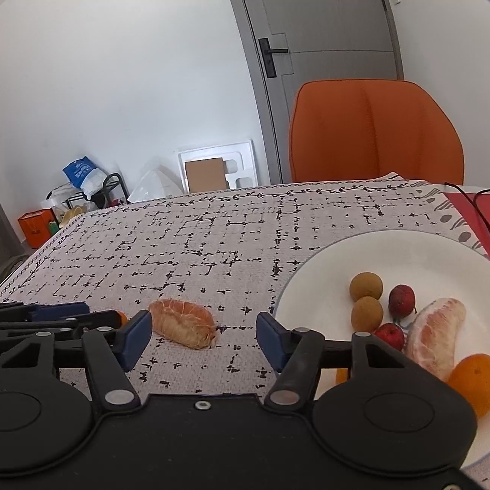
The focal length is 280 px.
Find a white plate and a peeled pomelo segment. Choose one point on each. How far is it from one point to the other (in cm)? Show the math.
White plate: pixel (436, 266), depth: about 17.8 cm
Peeled pomelo segment: pixel (183, 322), depth: about 22.3 cm
Difference in the image plane: about 21.9 cm
Depth difference = 22.3 - 17.8 = 4.5 cm
Distance = sqrt(difference in the image plane^2 + depth difference^2) = sqrt(21.9^2 + 4.5^2) = 22.4 cm
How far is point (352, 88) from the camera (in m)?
0.545
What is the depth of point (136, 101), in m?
1.558
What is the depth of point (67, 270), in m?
0.371
